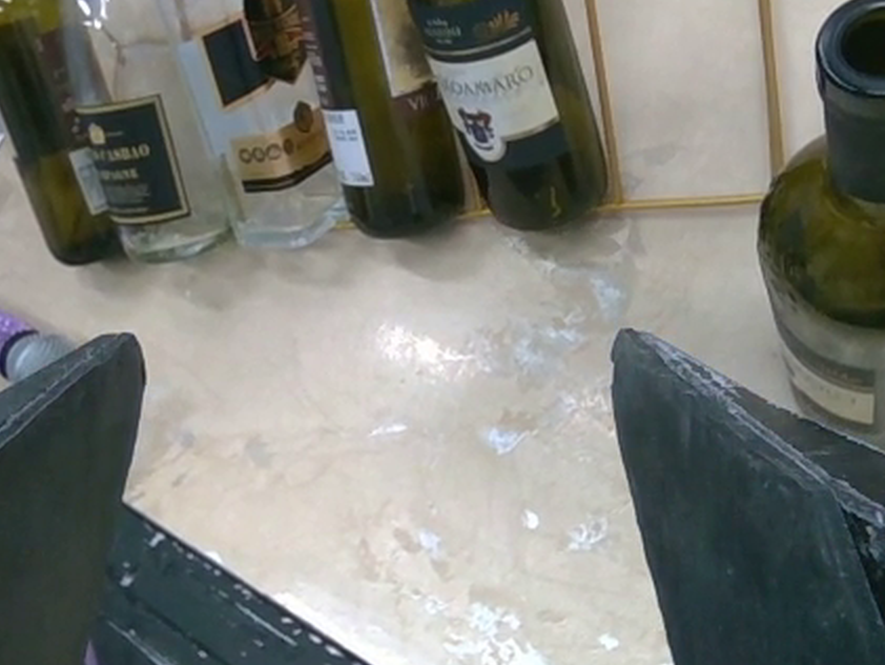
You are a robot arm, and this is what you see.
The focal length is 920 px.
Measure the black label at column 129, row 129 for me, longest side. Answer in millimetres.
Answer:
~79 mm
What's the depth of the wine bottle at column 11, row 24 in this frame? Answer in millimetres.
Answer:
~592 mm
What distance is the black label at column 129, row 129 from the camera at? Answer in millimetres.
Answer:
~569 mm
